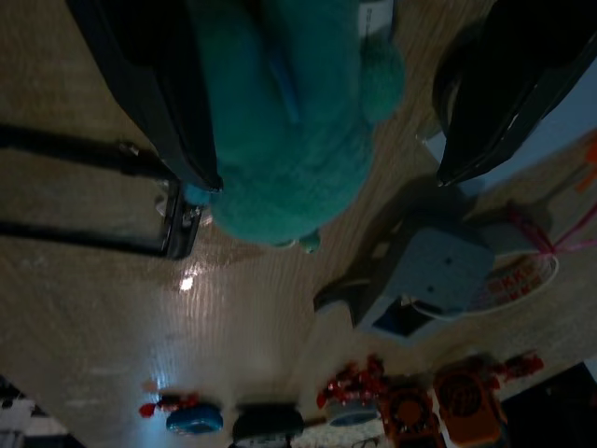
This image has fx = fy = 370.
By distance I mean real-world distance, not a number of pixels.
How long would a straight line from the spot at pixel <373, 242> to the spot at pixel <262, 150> be? Answer: 4.8 inches
What distance is the spot at pixel <262, 150> from the camera at? Answer: 4.9 inches
For the spot at pixel <324, 116> and the spot at pixel <202, 124>, how much farther from the camera is the first? Answer: 1.0 inches
How far does the spot at pixel <256, 44> lie from the point of view of this shot? Answer: 4.2 inches
The spot at pixel <32, 354> and the spot at pixel <324, 116>: distance? Answer: 12.7 inches
What's the distance to the spot at pixel <373, 242> from the camera position? Answer: 8.9 inches
At what distance from the camera does the spot at pixel <340, 291> appear? Answer: 10.1 inches
Quick check: how far is the spot at pixel <256, 44> from the spot at pixel <340, 291>? Answer: 7.2 inches
